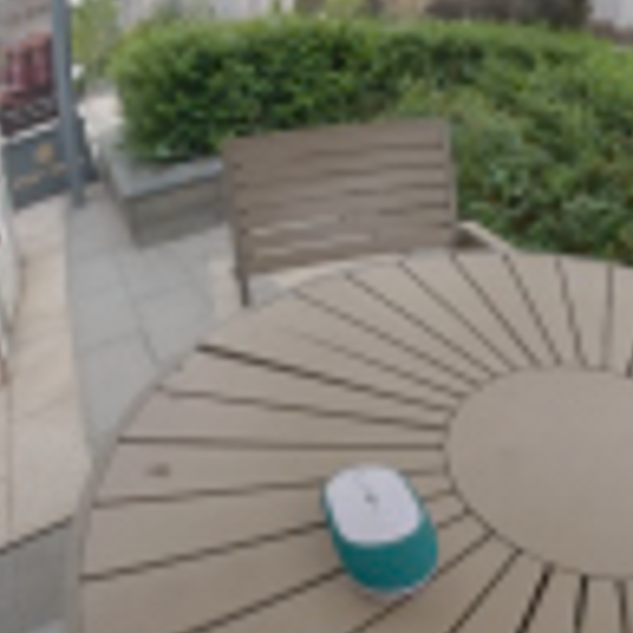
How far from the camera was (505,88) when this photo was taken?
2.823 m

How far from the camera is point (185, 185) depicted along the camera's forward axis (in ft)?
10.042

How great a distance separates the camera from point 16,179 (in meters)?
4.199

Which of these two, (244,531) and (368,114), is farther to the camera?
(368,114)

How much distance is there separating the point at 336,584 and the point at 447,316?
0.337 m

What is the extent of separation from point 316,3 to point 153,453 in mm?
4748

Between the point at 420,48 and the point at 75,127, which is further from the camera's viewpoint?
the point at 75,127

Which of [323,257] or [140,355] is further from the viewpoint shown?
[140,355]

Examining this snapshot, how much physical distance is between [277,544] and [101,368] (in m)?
1.846

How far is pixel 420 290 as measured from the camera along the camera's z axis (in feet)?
2.099

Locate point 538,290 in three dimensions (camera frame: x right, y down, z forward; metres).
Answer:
(0.252, -0.037, 0.627)

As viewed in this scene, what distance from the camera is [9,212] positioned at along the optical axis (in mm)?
3156

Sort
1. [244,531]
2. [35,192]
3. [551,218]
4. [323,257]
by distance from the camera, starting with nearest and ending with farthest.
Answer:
[244,531] < [323,257] < [551,218] < [35,192]

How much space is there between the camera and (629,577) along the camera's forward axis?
0.282 metres

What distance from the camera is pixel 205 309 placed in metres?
2.305

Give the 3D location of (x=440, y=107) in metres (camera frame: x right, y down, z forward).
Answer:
(0.551, -1.060, 2.662)

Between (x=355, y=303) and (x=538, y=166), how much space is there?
2.084 m

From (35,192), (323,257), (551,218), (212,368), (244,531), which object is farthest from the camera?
(35,192)

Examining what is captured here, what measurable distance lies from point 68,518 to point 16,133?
399.5cm

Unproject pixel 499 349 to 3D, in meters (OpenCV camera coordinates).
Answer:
(0.171, 0.028, 0.519)

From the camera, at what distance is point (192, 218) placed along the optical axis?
3137 mm

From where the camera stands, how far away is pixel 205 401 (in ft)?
1.609

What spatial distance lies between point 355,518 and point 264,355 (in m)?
0.247
